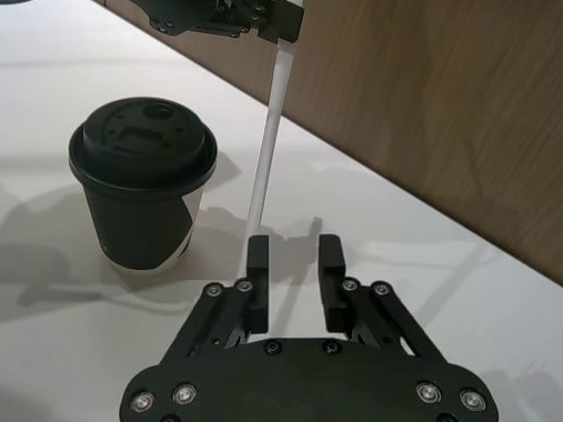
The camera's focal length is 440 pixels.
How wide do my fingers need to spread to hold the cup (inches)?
3.2in wide.

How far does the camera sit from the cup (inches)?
9.8in.

